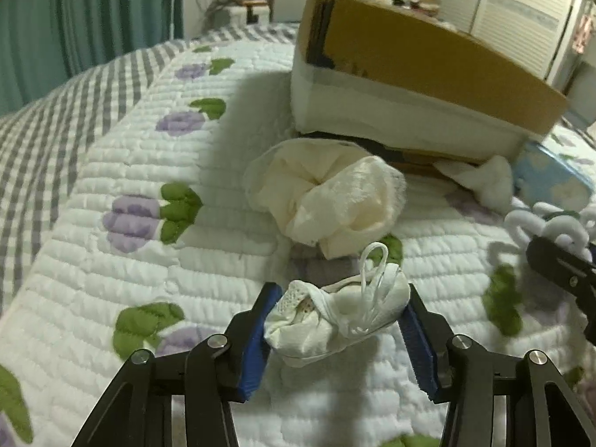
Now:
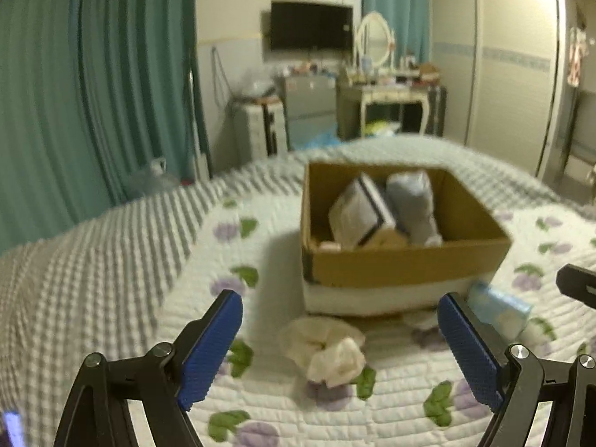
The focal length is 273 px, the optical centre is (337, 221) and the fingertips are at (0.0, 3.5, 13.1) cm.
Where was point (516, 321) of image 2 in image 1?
[577, 199]
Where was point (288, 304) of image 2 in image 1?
[265, 137]
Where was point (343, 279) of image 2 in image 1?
[367, 61]
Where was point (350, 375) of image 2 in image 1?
[372, 230]
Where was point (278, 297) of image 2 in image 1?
[250, 130]
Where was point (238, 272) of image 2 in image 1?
[198, 106]
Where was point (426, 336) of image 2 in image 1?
[465, 201]
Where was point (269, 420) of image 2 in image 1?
[218, 324]
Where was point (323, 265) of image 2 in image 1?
[345, 25]
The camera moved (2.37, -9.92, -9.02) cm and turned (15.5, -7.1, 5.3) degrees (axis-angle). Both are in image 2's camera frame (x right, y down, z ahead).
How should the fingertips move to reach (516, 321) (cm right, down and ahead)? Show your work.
Match in image 1: (577, 199)
Lens distortion: too large to triangulate
Estimated depth: about 21.8 cm
Right of the camera: about 18.1 cm
Down from the camera: about 10.1 cm
Offset = (right, down, depth) - fingertips = (18.1, 10.1, 21.8) - (0.0, 3.5, 13.1) = (18.1, 6.6, 8.7) cm
Between the fingers? no
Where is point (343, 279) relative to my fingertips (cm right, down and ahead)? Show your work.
Match in image 1: (367, 61)
Lens distortion: too large to triangulate
Estimated depth: about 22.8 cm
Right of the camera: about 0.6 cm
Down from the camera: about 5.0 cm
Offset = (right, down, depth) - fingertips = (0.6, 5.0, 22.8) - (0.0, 3.5, 13.1) = (0.6, 1.5, 9.7) cm
Between the fingers? no
